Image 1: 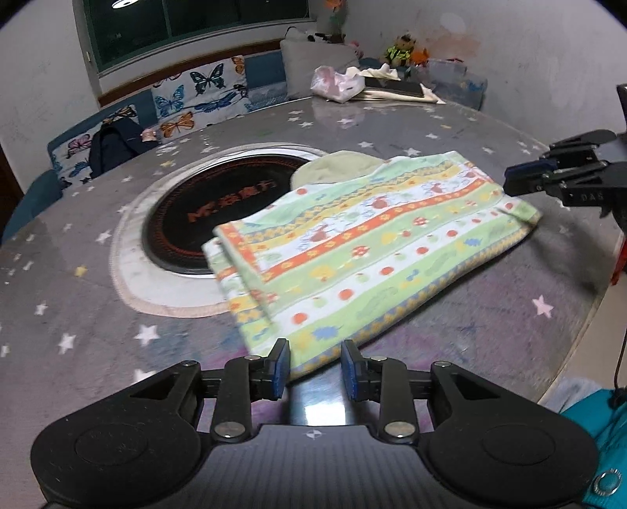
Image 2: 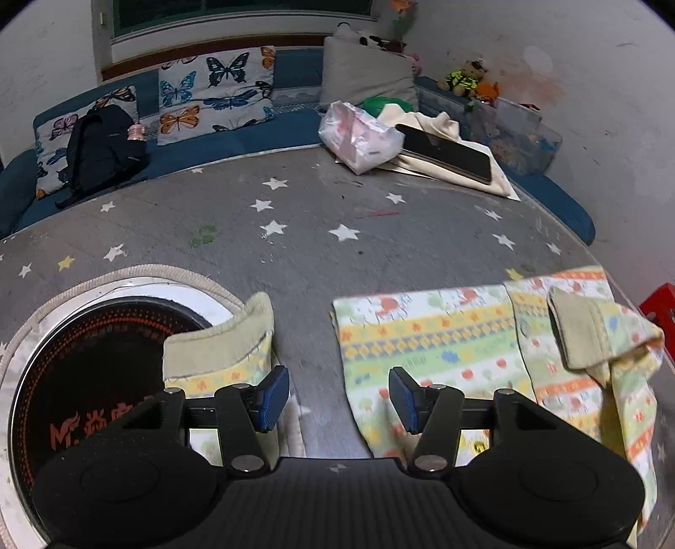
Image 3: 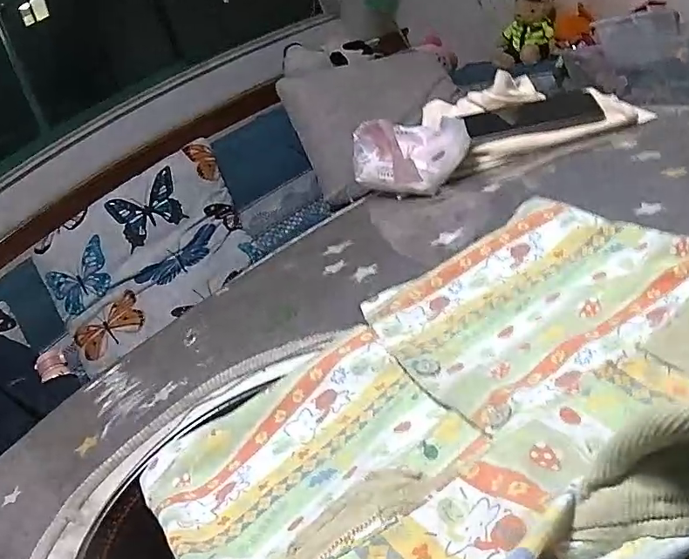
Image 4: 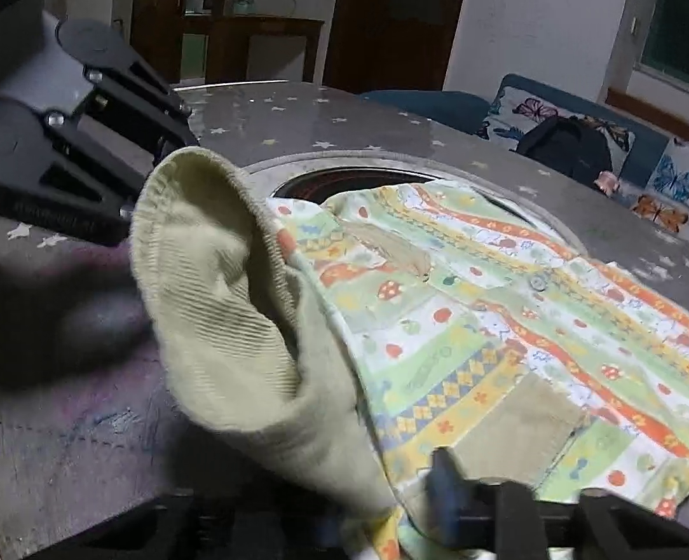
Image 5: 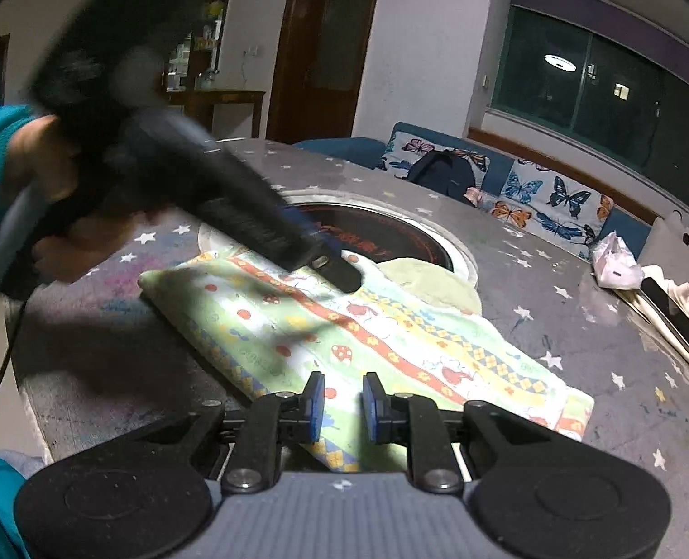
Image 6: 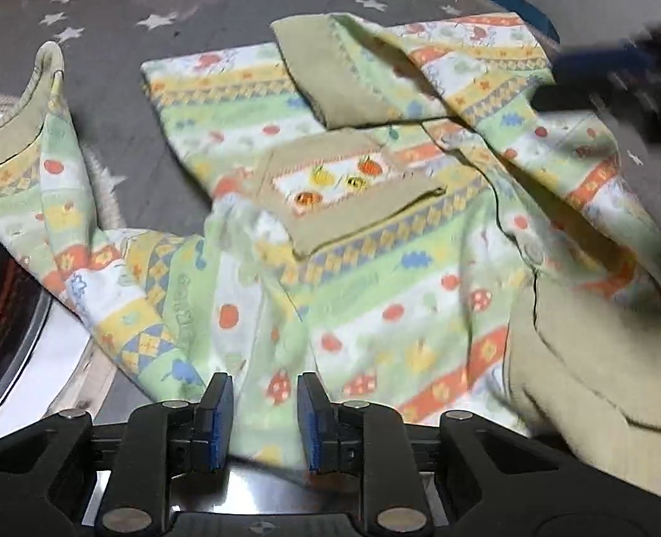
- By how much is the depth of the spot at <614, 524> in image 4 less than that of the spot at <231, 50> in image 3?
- 270.5 cm.
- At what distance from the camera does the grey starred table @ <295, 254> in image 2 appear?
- 29.0 cm.
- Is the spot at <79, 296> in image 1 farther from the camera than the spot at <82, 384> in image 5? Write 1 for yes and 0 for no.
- 1
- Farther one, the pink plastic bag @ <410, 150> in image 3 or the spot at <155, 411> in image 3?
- The pink plastic bag @ <410, 150> in image 3.
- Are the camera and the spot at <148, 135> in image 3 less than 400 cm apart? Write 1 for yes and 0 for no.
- 1
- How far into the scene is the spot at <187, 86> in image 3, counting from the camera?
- 263.2 cm.
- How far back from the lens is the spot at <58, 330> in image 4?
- 21.7 cm.
